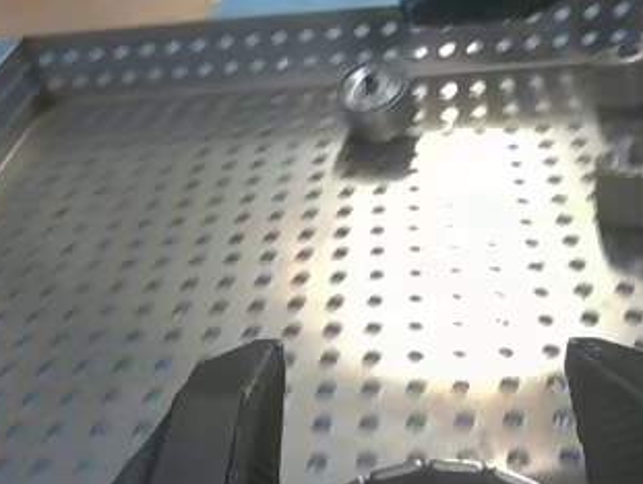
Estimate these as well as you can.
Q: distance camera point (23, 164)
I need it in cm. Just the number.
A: 42.6
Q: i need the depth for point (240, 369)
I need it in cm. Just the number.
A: 8.9
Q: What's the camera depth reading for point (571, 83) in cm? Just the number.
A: 40.8
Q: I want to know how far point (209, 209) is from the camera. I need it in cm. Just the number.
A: 36.5
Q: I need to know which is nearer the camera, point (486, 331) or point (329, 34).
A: point (486, 331)
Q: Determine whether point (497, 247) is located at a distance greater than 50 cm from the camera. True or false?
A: False.
